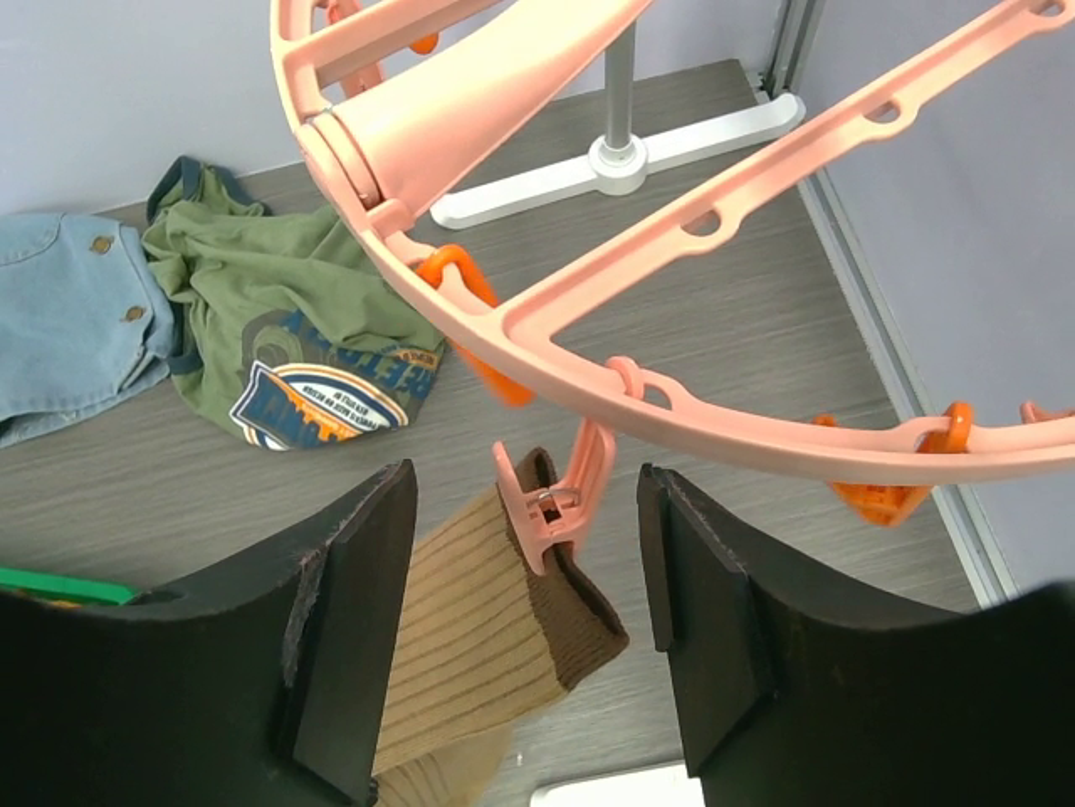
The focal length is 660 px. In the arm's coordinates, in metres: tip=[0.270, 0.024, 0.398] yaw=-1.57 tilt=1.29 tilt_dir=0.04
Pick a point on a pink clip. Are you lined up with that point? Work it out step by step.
Pink clip: pixel (565, 522)
Where the gripper would land if lowered straight down: (547, 522)
Gap right in the image ≈ 0.005 m
Gap up in the image ≈ 0.000 m
Image right, in the arm's axes = (cos(yaw), sin(yaw)) = (cos(-1.57), sin(-1.57)) = (0.001, -1.000)
Image up, in the arm's axes = (-sin(yaw), cos(yaw)) = (1.000, 0.001)
Move = gap right × image right + gap up × image up = 0.005 × (0.001, -1.000) + 0.000 × (1.000, 0.001) = (0.000, -0.005) m
Goal = tip + move = (0.270, 0.024) + (0.000, -0.005) = (0.270, 0.019) m
Distance to move = √(0.000² + (-0.005)²) = 0.005 m
Lined up (within 0.02 m)? 0.005 < 0.02, so yes
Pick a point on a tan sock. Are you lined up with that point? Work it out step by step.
Tan sock: pixel (498, 639)
Where the gripper would land if lowered straight down: (547, 522)
Gap right in the image ≈ -0.019 m
Gap up in the image ≈ -0.029 m
Image right, in the arm's axes = (cos(yaw), sin(yaw)) = (cos(-1.57), sin(-1.57)) = (0.001, -1.000)
Image up, in the arm's axes = (-sin(yaw), cos(yaw)) = (1.000, 0.001)
Move = gap right × image right + gap up × image up = -0.019 × (0.001, -1.000) + (-0.029) × (1.000, 0.001) = (-0.029, 0.019) m
Goal = tip + move = (0.270, 0.024) + (-0.029, 0.019) = (0.241, 0.043) m
Distance to move = √((-0.029)² + 0.019²) = 0.035 m
Lined up (within 0.02 m)? 0.035 ≥ 0.02, so no
